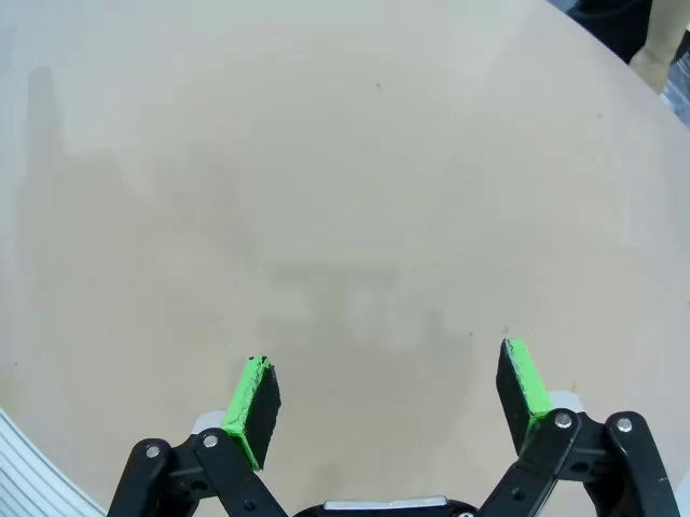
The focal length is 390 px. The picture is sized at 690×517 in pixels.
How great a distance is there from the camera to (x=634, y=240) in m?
0.266

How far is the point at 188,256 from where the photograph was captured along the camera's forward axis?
0.233m

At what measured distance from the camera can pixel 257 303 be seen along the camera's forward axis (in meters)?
0.231

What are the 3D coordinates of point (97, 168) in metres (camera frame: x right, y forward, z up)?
(-0.184, 0.237, 0.071)

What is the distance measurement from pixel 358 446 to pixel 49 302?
23.2 centimetres

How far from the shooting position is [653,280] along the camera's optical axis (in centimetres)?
26.2

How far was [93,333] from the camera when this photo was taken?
217 mm

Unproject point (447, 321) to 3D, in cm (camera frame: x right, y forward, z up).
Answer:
(6.1, 23.9, -3.5)

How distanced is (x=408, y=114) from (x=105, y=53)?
0.263m

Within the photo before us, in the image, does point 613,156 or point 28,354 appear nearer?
point 28,354

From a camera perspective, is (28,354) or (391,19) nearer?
(28,354)

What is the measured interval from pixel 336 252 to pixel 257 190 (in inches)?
2.60

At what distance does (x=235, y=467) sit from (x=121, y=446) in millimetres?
186

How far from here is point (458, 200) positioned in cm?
25.6

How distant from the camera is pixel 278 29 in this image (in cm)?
27.1

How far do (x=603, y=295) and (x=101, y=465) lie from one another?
14.86 inches

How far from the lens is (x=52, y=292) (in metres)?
0.219

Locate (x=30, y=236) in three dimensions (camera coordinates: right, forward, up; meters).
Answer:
(-0.239, 0.223, 0.022)

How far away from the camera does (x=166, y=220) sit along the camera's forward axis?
0.776 feet

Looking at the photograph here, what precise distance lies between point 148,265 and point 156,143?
8.8 centimetres
